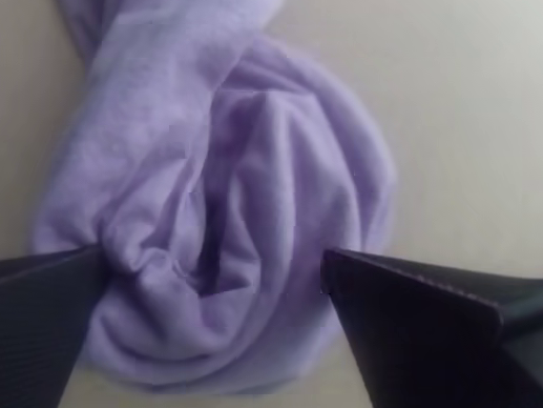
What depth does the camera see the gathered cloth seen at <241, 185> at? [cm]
11.4 centimetres.
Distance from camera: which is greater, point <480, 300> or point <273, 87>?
Point <273, 87>.
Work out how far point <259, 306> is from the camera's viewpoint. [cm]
11.3 centimetres.
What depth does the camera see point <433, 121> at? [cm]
17.2 centimetres.
